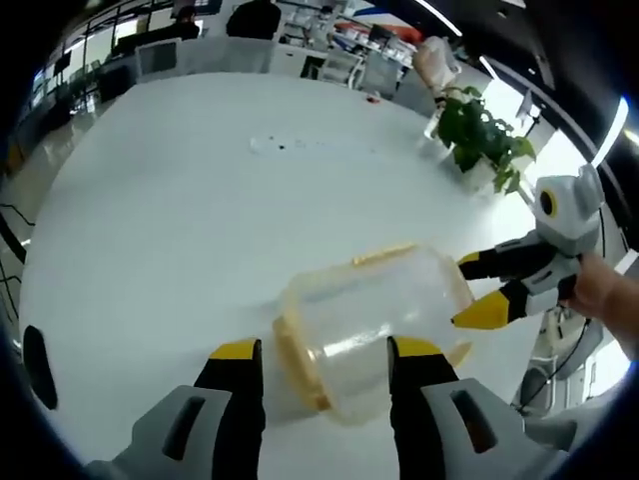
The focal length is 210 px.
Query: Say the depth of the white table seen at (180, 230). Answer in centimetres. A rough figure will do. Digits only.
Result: 19
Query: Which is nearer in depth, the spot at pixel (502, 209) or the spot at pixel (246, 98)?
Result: spot at pixel (246, 98)
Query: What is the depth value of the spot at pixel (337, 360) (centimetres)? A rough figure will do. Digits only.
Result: 17
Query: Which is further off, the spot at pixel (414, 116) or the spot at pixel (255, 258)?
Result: spot at pixel (414, 116)
